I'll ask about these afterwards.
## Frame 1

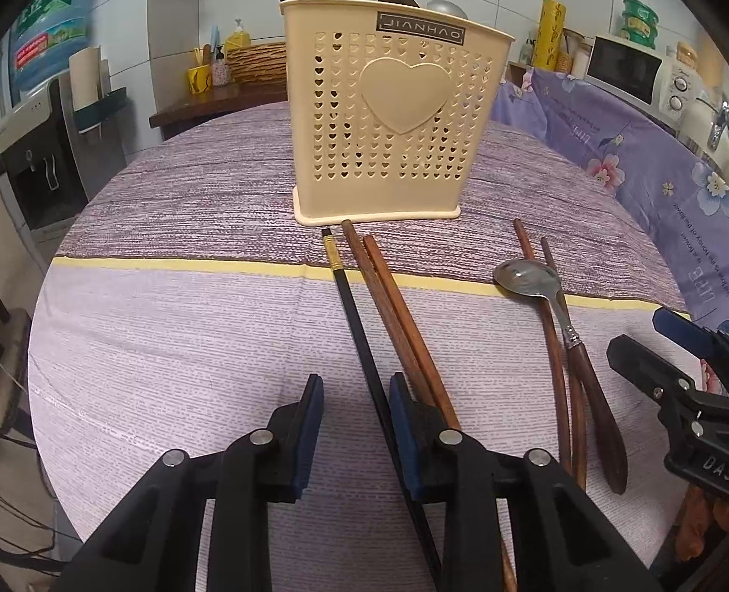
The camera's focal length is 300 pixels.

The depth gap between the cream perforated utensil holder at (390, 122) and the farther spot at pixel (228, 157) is 0.134 m.
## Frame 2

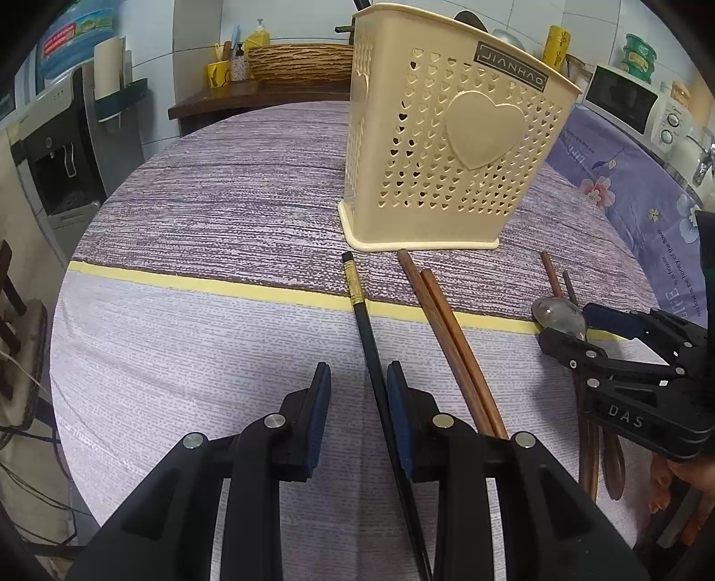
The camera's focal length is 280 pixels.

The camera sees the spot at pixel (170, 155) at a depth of 0.259 m.
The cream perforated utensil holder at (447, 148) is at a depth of 0.131 m.
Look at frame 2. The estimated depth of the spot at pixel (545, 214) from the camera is 0.277 m.
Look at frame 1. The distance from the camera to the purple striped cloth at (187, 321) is 0.145 m.
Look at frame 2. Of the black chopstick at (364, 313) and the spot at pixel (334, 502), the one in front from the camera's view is the spot at pixel (334, 502).
